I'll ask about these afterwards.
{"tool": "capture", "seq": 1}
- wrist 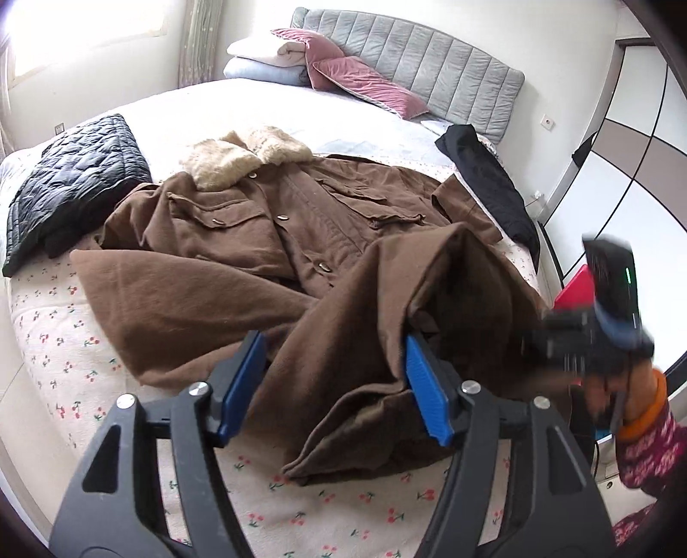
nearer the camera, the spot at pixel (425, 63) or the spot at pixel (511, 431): the spot at pixel (511, 431)
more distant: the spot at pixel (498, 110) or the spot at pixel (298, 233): the spot at pixel (498, 110)
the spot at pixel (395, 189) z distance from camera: 48.2 centimetres
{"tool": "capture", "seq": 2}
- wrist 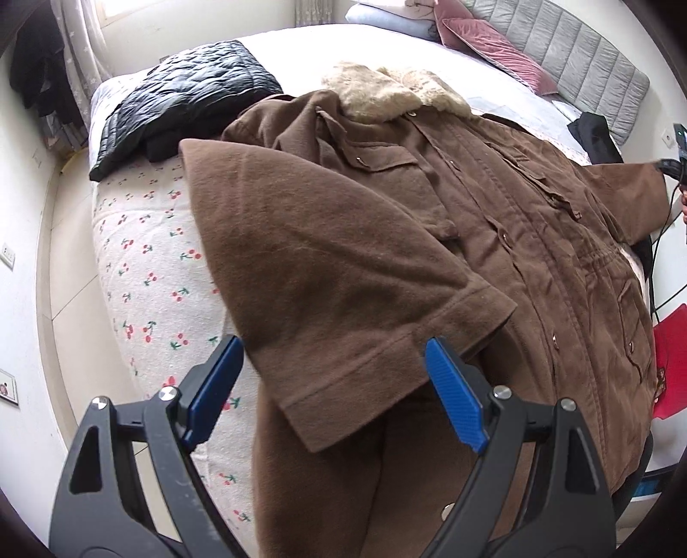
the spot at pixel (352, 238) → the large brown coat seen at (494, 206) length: 19.7 centimetres
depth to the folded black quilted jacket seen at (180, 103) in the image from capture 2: 23.7 centimetres
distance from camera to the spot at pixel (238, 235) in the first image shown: 27.4 centimetres
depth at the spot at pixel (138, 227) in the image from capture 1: 23.2 centimetres
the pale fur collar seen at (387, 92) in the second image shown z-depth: 28.0 centimetres
